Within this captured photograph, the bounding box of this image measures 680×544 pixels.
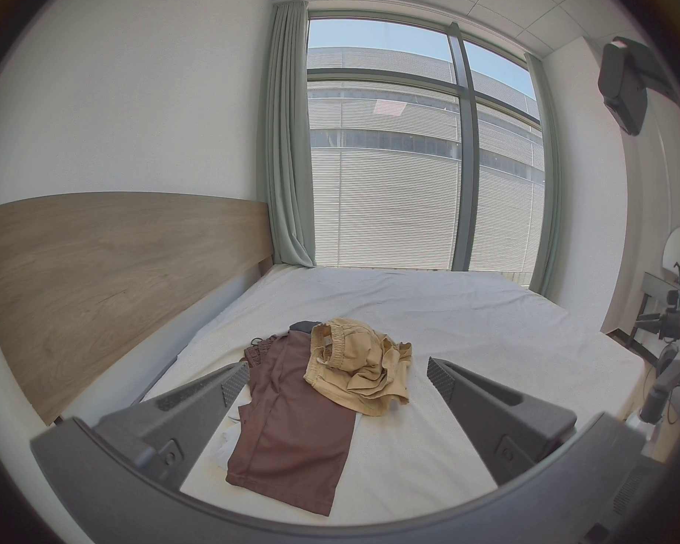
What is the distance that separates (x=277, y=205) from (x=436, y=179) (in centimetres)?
130.2

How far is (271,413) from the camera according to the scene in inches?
12.34

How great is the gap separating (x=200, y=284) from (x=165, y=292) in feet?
0.582

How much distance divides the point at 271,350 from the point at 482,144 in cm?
209.2

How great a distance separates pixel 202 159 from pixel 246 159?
47.1cm

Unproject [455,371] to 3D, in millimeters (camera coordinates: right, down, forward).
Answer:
(54, 46, 75)

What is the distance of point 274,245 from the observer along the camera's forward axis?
1.405 m

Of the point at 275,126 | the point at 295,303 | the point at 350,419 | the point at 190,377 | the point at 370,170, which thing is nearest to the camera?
the point at 350,419

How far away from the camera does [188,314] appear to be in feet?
1.883

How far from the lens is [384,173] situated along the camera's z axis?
139.9 cm

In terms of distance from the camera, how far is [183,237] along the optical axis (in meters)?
0.537

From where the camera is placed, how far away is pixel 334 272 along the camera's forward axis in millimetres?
1349

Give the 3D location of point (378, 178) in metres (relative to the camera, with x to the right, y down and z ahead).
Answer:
(0.309, -0.739, 1.407)

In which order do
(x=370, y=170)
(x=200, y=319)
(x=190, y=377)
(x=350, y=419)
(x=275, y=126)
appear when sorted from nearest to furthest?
(x=350, y=419) < (x=190, y=377) < (x=200, y=319) < (x=275, y=126) < (x=370, y=170)

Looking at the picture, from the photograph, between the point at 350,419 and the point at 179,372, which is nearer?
the point at 350,419

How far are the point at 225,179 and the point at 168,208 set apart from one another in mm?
467

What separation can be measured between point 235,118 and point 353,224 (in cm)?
110.2

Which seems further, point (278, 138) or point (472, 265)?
point (472, 265)

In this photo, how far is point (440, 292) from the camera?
1.041m

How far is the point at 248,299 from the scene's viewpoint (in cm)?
83.6

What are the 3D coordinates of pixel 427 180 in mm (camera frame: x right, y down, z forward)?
(734, -758, 1429)

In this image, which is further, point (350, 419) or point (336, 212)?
point (336, 212)

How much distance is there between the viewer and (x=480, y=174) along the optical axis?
1.312 metres
